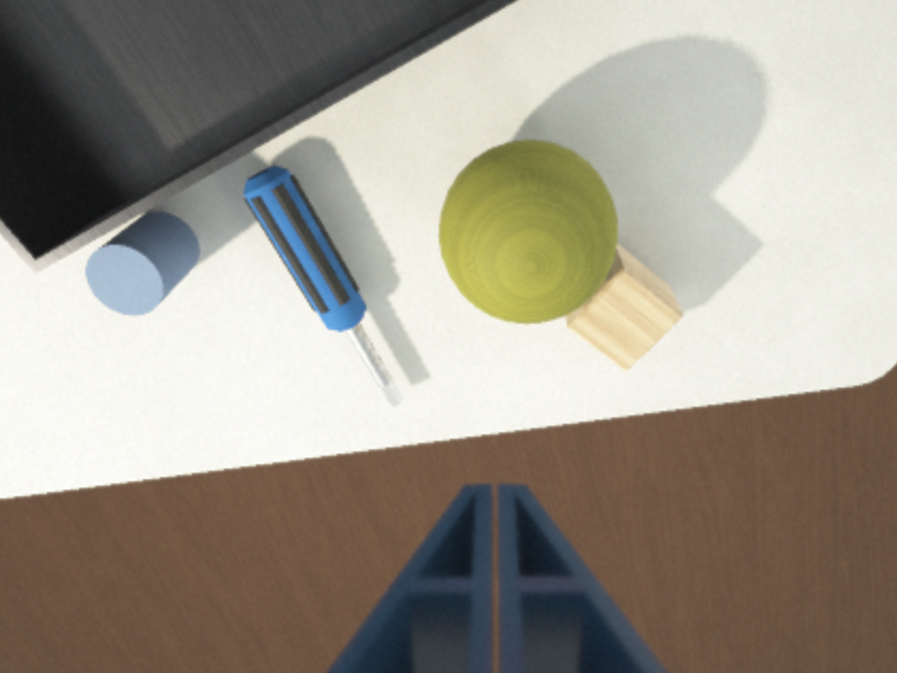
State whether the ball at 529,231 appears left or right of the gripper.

right

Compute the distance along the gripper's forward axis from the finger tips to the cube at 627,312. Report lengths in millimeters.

155mm

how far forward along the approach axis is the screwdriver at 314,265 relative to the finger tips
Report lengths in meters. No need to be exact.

0.17m

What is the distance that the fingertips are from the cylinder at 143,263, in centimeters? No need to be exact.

19cm

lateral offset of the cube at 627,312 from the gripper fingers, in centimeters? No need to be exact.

right 5cm

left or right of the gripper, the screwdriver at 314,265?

left

